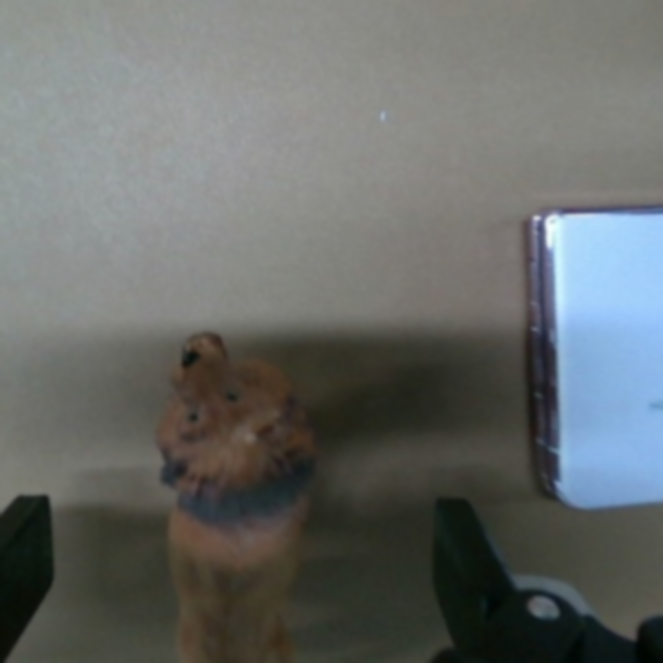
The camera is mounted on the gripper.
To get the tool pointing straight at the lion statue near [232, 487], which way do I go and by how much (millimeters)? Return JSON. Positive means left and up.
{"left_mm": 0, "up_mm": 21}
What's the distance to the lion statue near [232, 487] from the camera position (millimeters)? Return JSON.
{"value_mm": 130}
